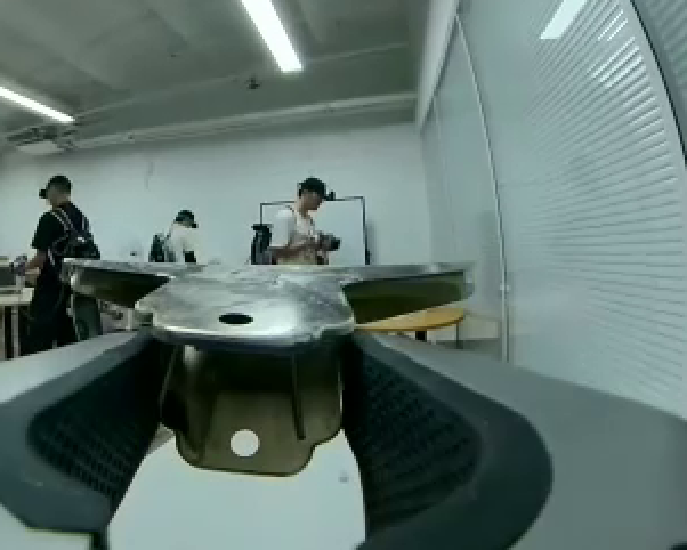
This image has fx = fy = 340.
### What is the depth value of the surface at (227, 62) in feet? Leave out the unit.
12.5

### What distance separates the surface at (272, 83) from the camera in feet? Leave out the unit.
12.7

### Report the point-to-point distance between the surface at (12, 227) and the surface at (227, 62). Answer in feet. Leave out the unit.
17.2

